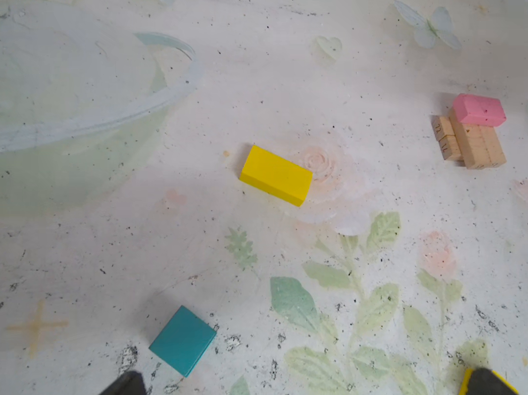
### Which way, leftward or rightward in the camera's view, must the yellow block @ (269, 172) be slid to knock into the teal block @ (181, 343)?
leftward

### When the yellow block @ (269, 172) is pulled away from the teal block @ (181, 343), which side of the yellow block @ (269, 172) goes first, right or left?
right

